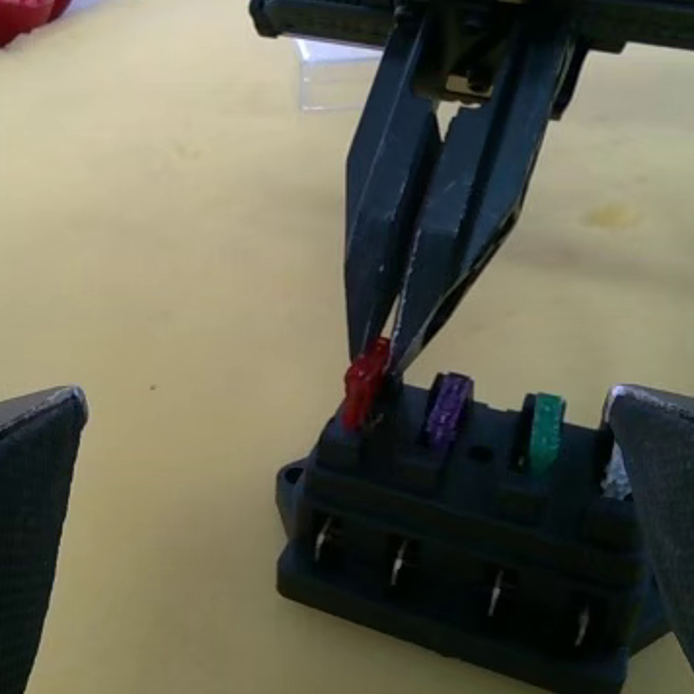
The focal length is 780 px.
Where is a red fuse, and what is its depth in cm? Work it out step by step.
Position in the image: (365, 375)
Endpoints: (344, 426), (381, 338)
Apparent span = sqrt((381 - 344)**2 + (426 - 338)**2) = 95 px
True span ~ 1.9 cm
Distance = focal length * true span / apparent span = 780 * 1.9 / 95 = 15.6 cm
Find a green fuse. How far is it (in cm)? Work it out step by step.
Position in the image: (548, 408)
Endpoints: (539, 477), (551, 394)
Apparent span = sqrt((551 - 539)**2 + (477 - 394)**2) = 84 px
True span ~ 1.7 cm
Distance = focal length * true span / apparent span = 780 * 1.7 / 84 = 15.8 cm
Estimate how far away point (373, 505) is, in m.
0.152
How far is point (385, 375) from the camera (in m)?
0.158
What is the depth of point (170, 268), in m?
0.257
